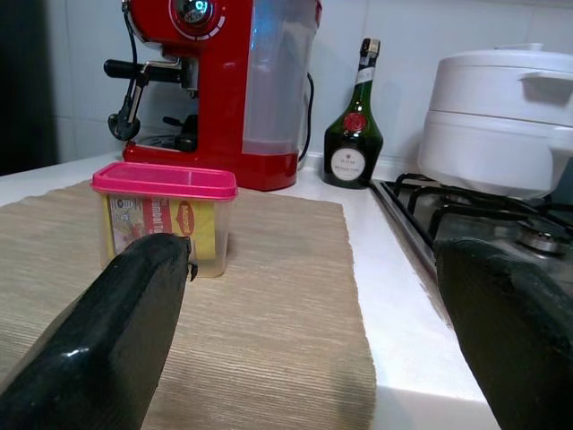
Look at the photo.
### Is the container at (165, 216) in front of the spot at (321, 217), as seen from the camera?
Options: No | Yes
Yes

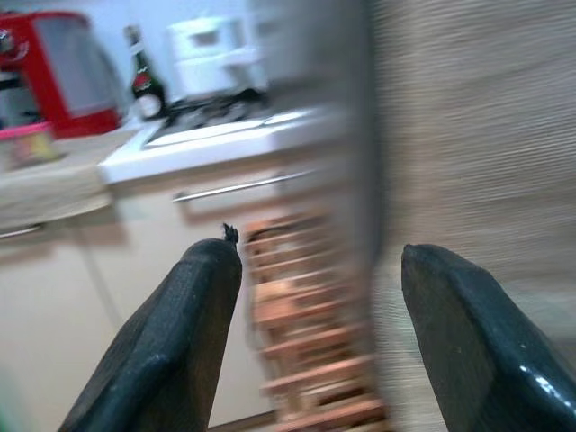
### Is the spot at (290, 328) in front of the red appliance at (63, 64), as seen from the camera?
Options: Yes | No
Yes

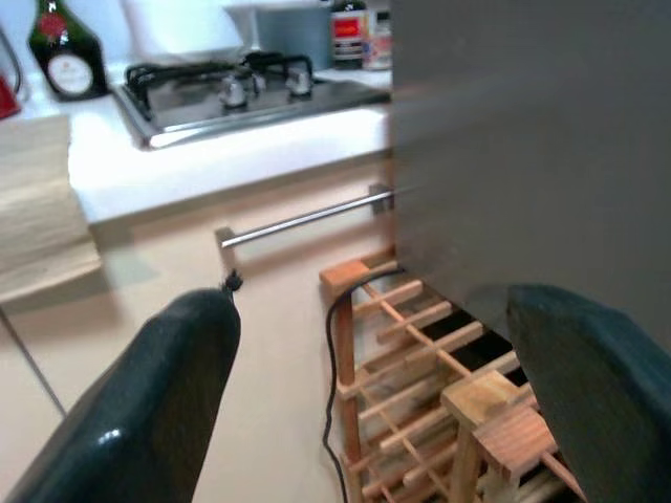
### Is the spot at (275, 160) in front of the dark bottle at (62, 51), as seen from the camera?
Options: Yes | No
Yes

